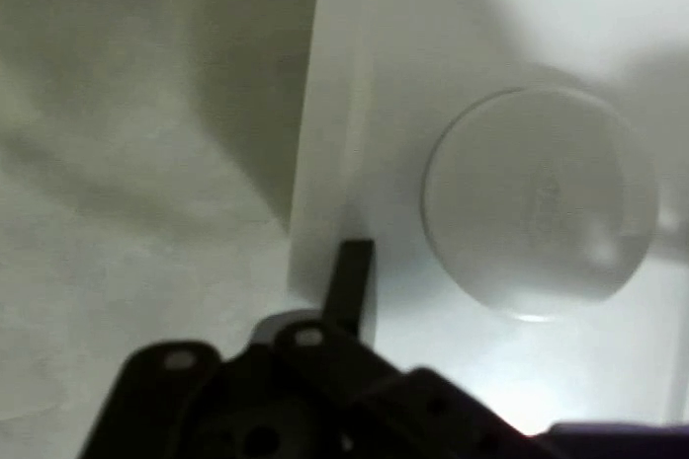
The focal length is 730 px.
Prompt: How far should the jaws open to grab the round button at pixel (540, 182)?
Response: Approximately 0.055 m.

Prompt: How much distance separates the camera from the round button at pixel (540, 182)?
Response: Approximately 0.170 m.

